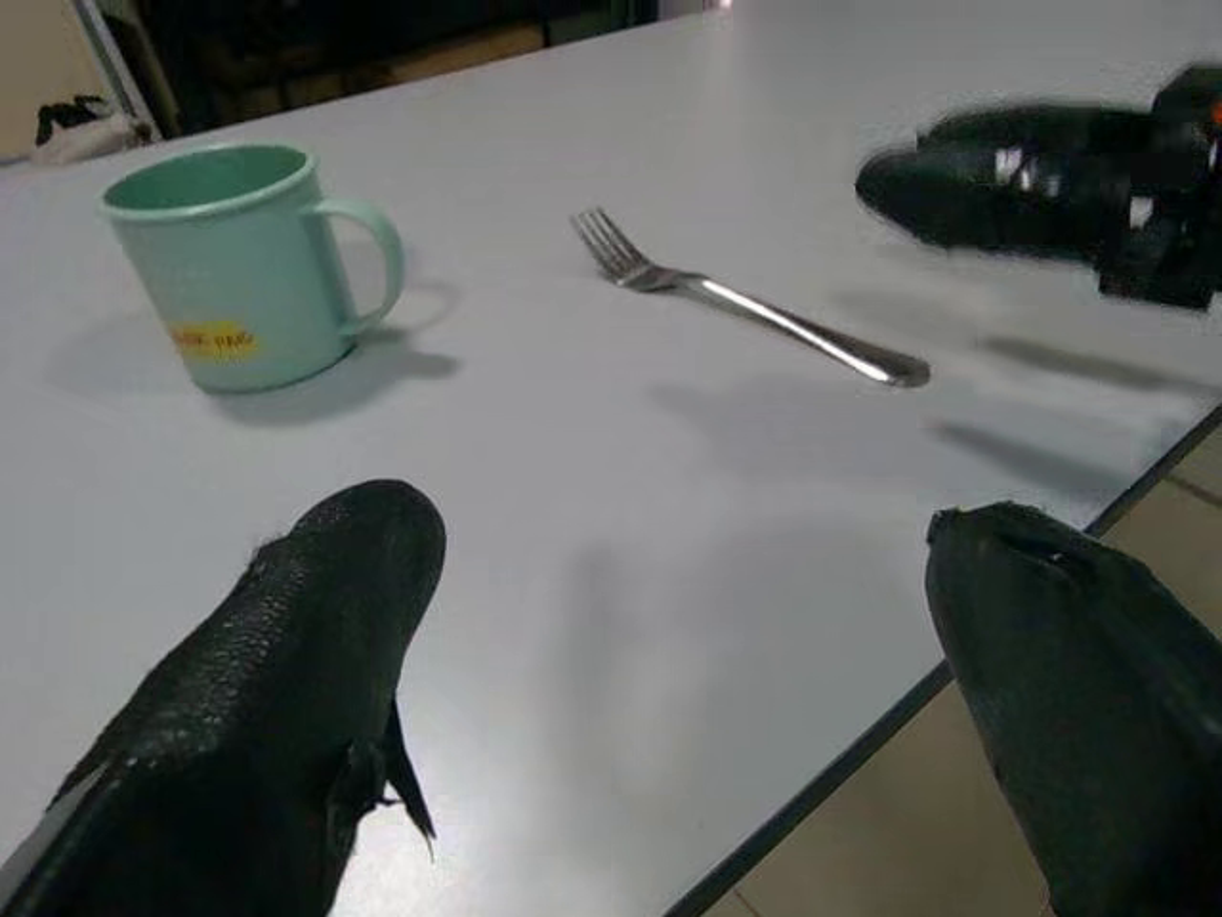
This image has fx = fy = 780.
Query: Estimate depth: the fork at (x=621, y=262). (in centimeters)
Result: 38.0 cm
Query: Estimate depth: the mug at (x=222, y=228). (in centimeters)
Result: 27.0 cm
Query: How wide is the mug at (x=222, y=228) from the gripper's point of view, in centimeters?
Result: 8.6 cm
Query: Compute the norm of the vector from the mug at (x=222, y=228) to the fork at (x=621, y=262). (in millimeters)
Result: 179 mm
